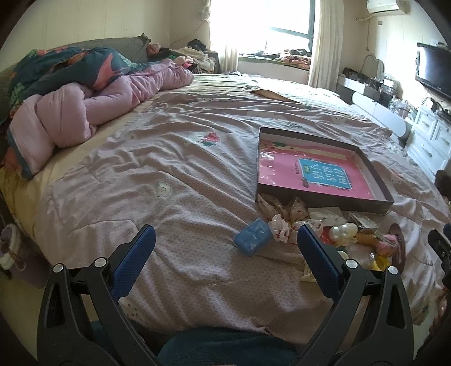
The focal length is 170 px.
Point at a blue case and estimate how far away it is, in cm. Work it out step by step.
Position in the image: (253, 241)
Opposite edges: (239, 249), (268, 224)
Size in the image = sqrt((268 - 239)**2 + (249 - 224)**2) = 38 px
True size ~ 4.5 cm
Depth = focal length * true size / size in the image = 170 * 4.5 / 38 = 20.1 cm
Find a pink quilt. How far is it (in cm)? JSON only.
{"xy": [84, 110], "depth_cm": 41.1}
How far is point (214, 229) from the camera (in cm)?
21.9
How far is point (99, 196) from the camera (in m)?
0.251
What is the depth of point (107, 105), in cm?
51.6
